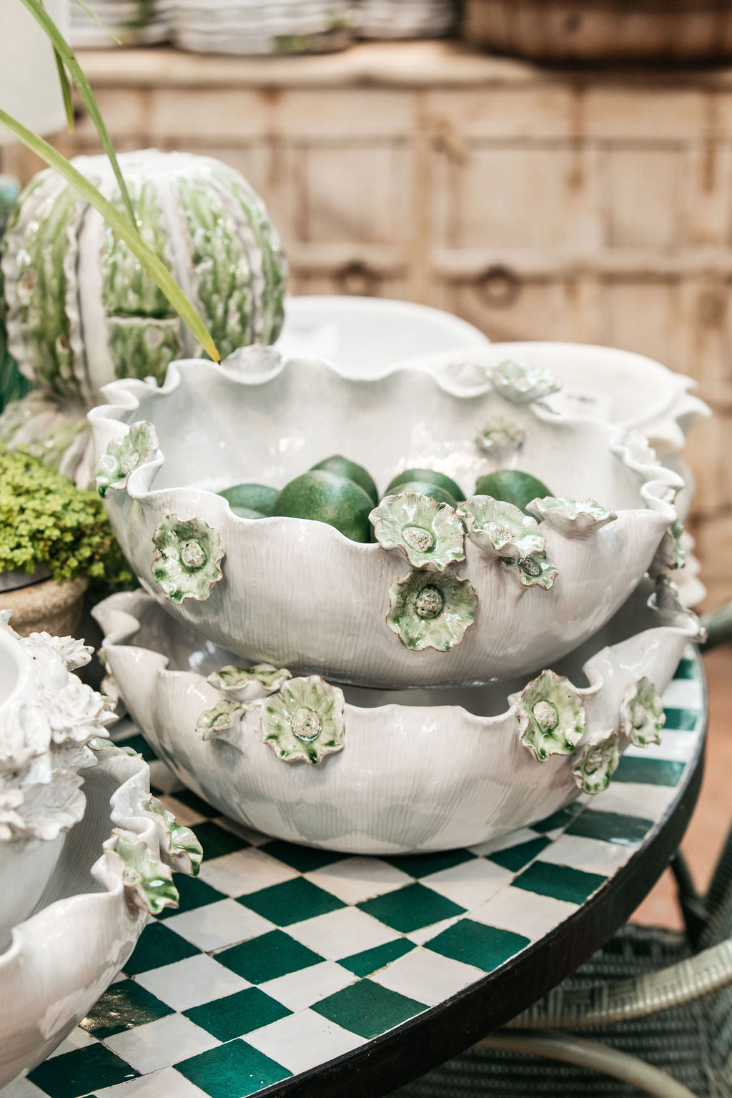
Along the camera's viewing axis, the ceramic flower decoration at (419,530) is one thousand thirty millimetres out.
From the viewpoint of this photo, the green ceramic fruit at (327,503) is one thousand one hundred forty-five millimetres away.
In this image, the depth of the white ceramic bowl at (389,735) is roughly one thousand eighty-four millimetres.
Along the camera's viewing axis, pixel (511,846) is one thousand one hundred eighty-nine millimetres out.
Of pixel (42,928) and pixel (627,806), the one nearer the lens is pixel (42,928).
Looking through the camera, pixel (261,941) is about one thousand ninety-two millimetres away.
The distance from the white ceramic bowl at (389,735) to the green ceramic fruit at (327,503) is one hundred sixty-six millimetres.
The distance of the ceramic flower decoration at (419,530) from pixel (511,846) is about two hundred seventy-nine millimetres.
